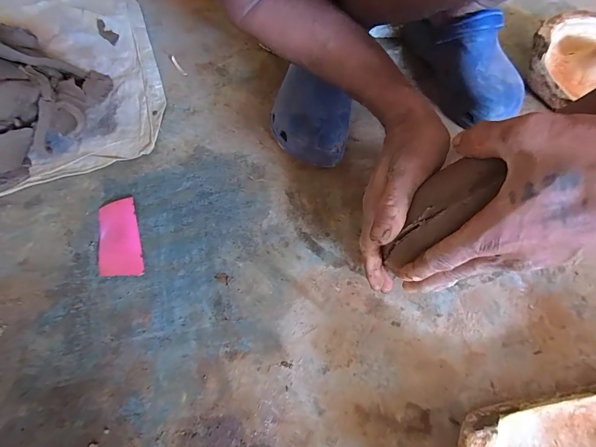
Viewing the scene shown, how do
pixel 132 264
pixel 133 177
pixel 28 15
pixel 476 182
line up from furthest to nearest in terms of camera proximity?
pixel 28 15
pixel 133 177
pixel 132 264
pixel 476 182

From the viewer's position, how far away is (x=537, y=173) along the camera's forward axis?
165 mm

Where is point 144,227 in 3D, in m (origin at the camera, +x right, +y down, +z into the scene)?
(-0.192, 0.005, 0.380)

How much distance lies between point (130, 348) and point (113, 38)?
0.526 metres

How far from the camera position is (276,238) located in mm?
375

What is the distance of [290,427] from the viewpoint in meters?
0.287

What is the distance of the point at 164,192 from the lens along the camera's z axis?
0.404 m

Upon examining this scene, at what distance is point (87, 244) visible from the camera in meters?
0.369

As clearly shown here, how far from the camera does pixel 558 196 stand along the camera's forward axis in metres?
0.161

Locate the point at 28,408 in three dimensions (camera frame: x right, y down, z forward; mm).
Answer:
(-262, 180, 295)

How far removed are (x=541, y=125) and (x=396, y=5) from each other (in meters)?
0.163

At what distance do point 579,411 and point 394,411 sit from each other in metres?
0.159

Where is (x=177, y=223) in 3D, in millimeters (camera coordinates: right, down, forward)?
(-152, 0, 384)

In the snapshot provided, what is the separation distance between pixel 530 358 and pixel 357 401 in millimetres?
183

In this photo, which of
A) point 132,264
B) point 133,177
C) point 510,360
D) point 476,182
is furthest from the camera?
point 133,177

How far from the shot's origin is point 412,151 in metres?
0.240

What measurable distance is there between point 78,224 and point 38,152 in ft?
0.436

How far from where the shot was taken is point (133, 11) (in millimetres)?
567

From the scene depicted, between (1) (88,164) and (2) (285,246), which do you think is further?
(1) (88,164)

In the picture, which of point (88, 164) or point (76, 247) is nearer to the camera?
point (76, 247)

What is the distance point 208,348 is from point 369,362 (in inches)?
6.64

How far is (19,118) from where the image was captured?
39.8cm

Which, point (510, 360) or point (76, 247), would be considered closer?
point (510, 360)
